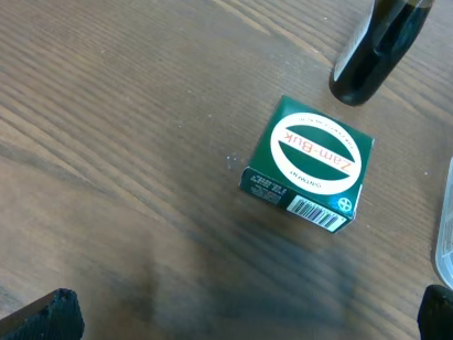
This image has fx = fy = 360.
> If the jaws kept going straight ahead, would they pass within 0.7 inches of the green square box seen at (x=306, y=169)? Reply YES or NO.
NO
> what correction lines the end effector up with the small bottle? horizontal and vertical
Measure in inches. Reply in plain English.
3.5 inches to the right and 2.3 inches up should do it.
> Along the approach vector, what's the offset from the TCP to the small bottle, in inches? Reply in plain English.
Approximately 6.4 inches.
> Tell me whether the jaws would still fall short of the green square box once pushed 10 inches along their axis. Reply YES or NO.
NO
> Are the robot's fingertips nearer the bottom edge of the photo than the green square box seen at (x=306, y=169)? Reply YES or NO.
YES.
